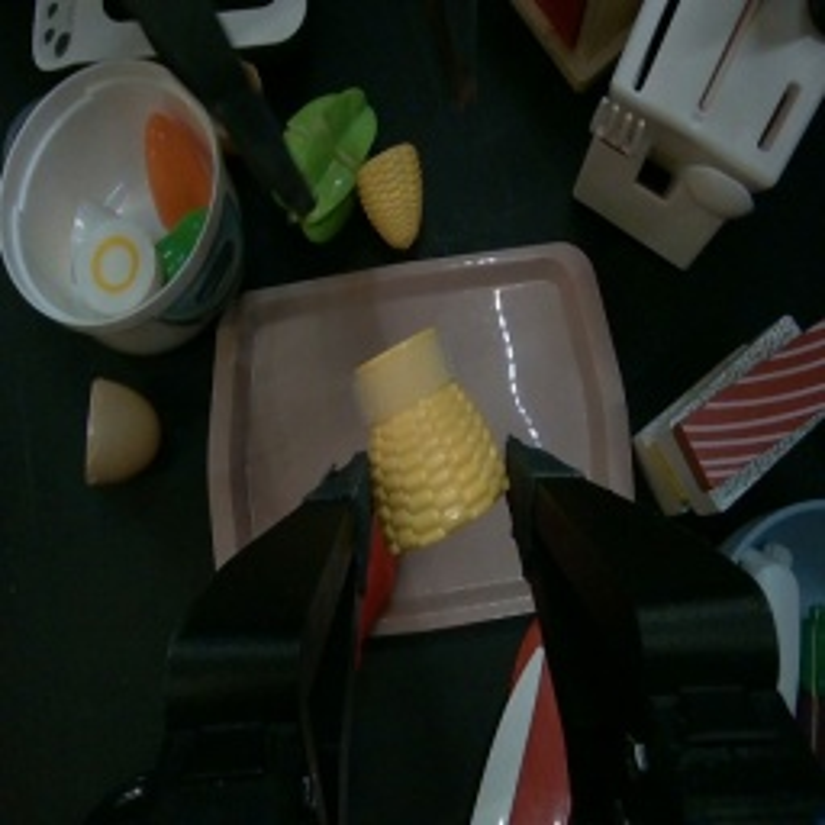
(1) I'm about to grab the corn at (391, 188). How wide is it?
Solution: 3.5 centimeters.
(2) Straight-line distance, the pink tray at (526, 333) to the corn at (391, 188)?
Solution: 10.1 centimeters.
